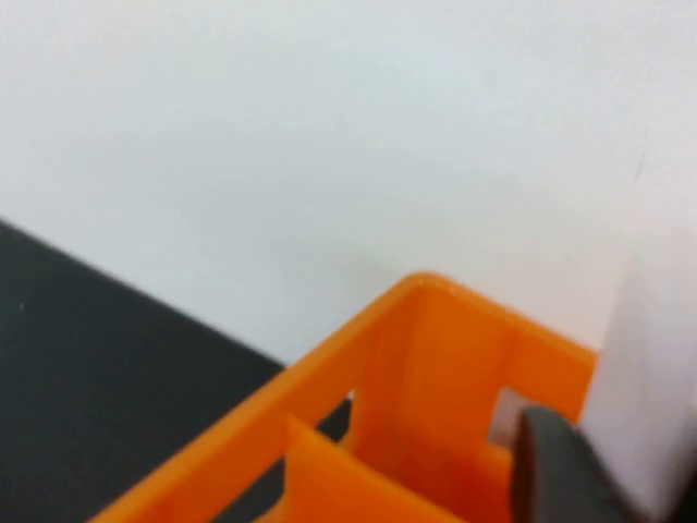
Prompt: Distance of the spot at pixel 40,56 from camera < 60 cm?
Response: Yes.

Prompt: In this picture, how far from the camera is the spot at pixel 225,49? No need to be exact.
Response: 26 cm.

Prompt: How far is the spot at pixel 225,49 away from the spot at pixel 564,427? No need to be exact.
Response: 21 cm.

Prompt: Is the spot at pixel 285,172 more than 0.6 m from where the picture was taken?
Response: No.

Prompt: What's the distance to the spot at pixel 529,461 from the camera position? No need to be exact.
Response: 10 cm.

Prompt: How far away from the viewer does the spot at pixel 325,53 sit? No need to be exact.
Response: 24 cm.

